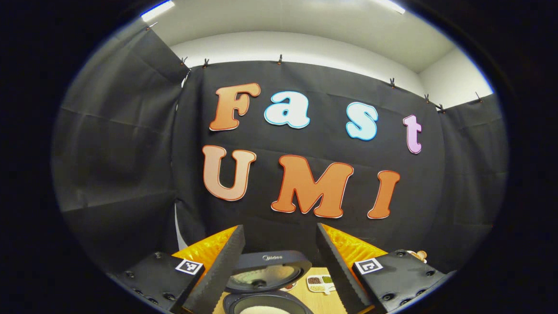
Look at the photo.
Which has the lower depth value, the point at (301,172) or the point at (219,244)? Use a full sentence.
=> Looking at the point at (301,172) and the point at (219,244), the camera sits closer to the point at (219,244).
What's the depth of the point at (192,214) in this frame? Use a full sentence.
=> Looking through the camera, the point at (192,214) is about 32.7 inches away.
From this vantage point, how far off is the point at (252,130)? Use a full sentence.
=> Relative to the camera, the point at (252,130) sits at a depth of 30.6 inches.
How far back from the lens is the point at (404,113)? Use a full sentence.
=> The range from the camera to the point at (404,113) is 27.5 inches.
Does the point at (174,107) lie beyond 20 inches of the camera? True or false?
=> true
